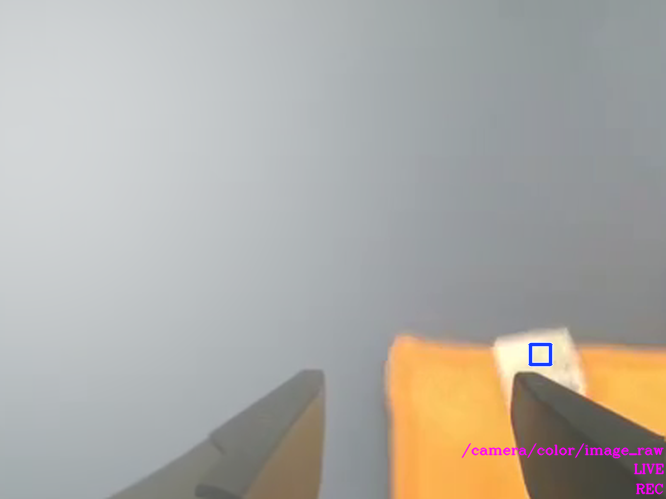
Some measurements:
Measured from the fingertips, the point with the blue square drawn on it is 7 centimetres away.
